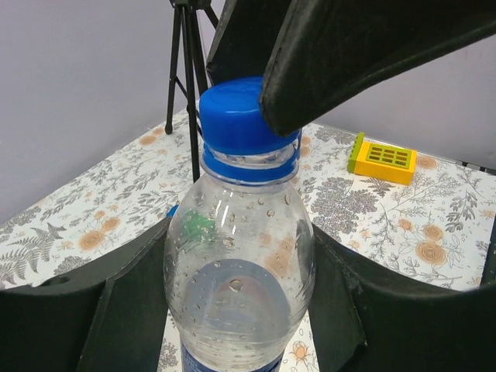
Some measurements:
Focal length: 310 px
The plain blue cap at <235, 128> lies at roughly 8.0 centimeters from the camera.
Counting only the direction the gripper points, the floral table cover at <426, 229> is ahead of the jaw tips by 17.1 centimeters.
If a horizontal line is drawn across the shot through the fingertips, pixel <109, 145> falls above it.
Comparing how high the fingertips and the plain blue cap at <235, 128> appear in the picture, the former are lower.
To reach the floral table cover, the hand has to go right.
